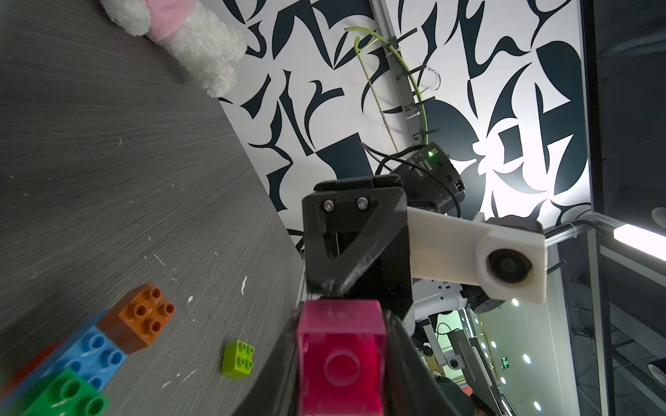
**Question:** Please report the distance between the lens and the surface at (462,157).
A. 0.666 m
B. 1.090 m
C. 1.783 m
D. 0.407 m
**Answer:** A.

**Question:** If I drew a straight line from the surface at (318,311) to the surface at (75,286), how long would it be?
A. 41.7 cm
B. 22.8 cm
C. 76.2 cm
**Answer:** B.

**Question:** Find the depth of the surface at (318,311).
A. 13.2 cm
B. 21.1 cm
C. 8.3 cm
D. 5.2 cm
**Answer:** C.

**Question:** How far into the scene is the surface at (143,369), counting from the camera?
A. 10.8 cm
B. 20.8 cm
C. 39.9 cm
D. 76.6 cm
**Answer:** B.

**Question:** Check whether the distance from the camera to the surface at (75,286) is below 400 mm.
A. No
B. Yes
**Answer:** B.

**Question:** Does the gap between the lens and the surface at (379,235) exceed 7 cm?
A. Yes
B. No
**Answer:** A.

